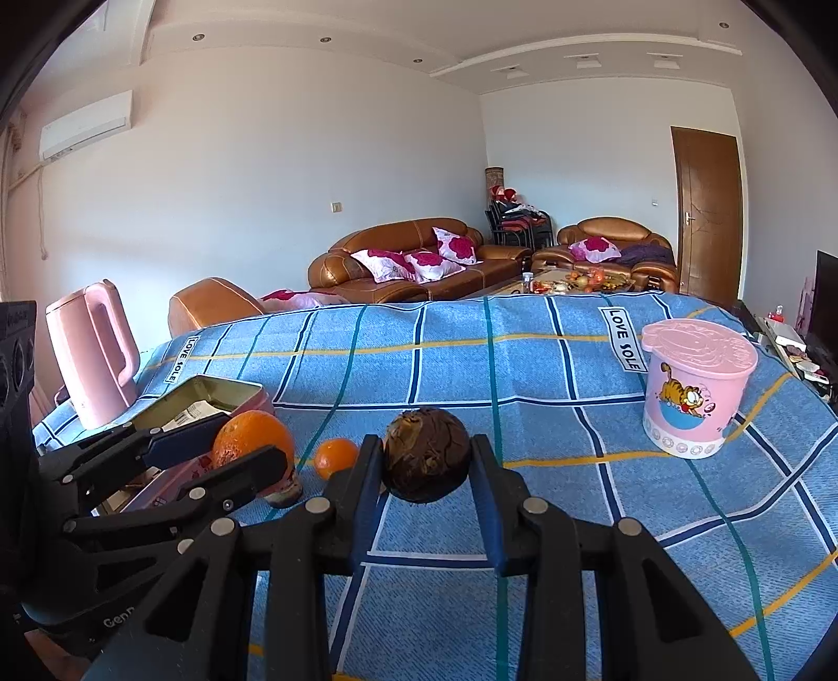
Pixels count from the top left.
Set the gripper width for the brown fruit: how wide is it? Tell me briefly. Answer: About 3.1 centimeters.
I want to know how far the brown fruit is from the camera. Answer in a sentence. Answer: Its depth is about 10.4 centimeters.
